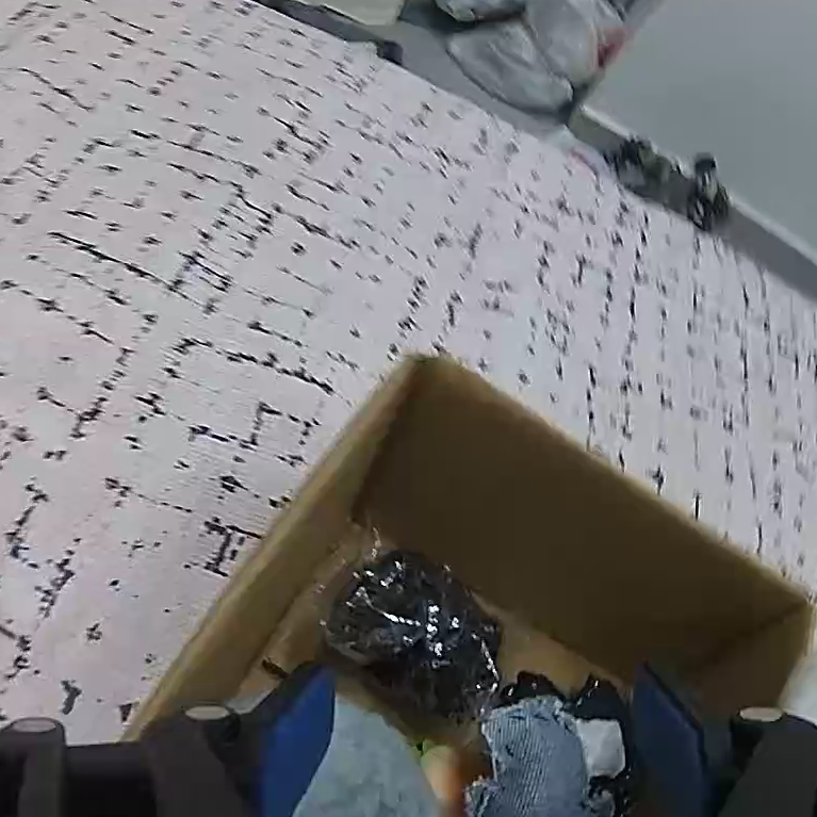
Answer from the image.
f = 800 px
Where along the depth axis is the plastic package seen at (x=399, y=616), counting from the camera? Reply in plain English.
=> Maybe 23.7cm.
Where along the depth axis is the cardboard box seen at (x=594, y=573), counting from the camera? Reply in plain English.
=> Maybe 26.9cm.
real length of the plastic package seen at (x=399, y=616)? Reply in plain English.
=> Best guess, 5.8cm.
